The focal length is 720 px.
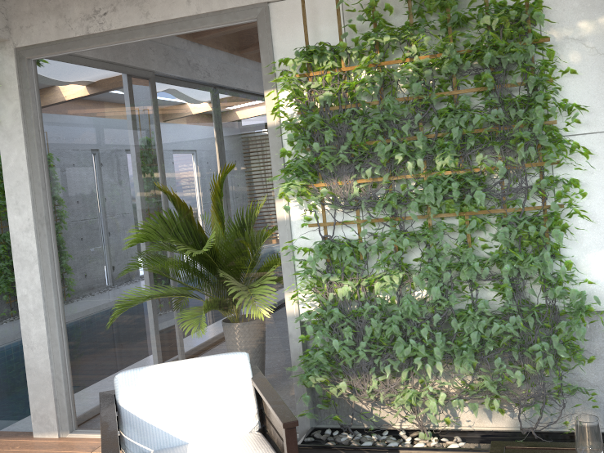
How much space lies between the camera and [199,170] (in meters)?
4.54

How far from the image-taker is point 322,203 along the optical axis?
13.5ft

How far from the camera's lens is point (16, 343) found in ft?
29.8

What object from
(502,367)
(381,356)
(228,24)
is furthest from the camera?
(228,24)

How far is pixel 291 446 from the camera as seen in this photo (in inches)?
122

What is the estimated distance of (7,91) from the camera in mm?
4876

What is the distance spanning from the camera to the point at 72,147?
4.82 meters

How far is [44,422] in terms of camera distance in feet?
16.5

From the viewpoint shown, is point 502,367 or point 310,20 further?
point 310,20

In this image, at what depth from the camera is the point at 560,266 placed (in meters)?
3.88

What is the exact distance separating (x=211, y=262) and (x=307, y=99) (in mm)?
1218

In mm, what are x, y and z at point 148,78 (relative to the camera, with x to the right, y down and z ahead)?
(-975, -937, 4590)

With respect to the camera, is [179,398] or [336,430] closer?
[179,398]

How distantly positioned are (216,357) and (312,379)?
73 centimetres

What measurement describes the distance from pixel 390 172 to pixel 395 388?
1.22 meters

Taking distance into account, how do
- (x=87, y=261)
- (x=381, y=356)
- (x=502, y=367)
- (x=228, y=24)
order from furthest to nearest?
(x=87, y=261) > (x=228, y=24) > (x=381, y=356) > (x=502, y=367)

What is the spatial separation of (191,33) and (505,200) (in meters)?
2.16

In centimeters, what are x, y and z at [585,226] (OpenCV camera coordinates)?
(150, 0, 382)

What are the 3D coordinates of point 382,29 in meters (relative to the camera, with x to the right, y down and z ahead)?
(0.44, -1.09, 3.97)

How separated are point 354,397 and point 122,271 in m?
1.75

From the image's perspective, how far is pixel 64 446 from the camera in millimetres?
4833

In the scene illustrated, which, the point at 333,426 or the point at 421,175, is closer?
the point at 421,175

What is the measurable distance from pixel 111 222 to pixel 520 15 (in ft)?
9.26
